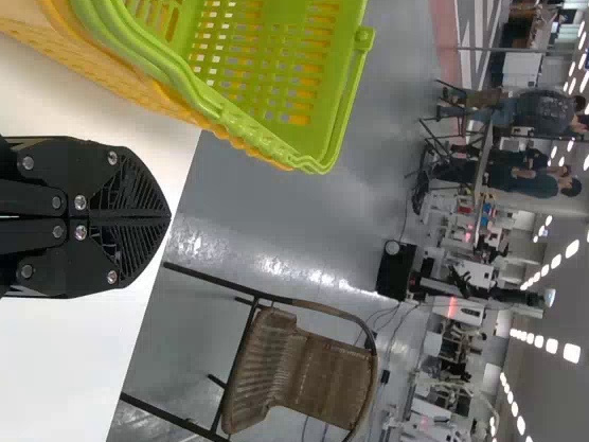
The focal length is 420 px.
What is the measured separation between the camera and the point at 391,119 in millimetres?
3708

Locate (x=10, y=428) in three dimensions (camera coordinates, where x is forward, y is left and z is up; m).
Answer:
(0.396, 0.271, -0.199)

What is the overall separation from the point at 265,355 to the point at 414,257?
10.000 ft

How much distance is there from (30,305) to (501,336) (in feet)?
28.535

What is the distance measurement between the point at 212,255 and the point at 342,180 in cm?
143.7

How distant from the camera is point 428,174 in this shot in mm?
5163

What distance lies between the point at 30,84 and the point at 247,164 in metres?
1.540

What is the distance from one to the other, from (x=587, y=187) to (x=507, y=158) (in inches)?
85.20

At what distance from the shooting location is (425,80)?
14.887 feet

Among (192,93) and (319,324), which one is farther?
(319,324)

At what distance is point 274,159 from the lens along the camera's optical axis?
1.001ft

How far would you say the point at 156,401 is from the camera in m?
1.650

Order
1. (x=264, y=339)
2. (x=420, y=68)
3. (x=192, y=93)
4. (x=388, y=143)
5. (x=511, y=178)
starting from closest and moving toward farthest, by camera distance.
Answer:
(x=192, y=93)
(x=264, y=339)
(x=388, y=143)
(x=420, y=68)
(x=511, y=178)

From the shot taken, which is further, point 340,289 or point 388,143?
point 388,143

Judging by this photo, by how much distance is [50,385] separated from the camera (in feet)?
1.390

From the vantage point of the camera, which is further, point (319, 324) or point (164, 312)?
point (319, 324)

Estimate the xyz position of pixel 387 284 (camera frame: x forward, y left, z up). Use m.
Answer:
(4.300, -0.949, -0.654)

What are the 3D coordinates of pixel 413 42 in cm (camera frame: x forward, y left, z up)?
(389.3, -112.1, 168.1)

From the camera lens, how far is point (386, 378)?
5.828 metres

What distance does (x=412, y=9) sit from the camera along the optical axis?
12.035 ft

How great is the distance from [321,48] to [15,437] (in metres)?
0.472

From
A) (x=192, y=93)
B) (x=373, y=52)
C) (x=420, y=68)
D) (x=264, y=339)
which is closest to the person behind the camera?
(x=192, y=93)

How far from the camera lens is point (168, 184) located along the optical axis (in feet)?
1.660
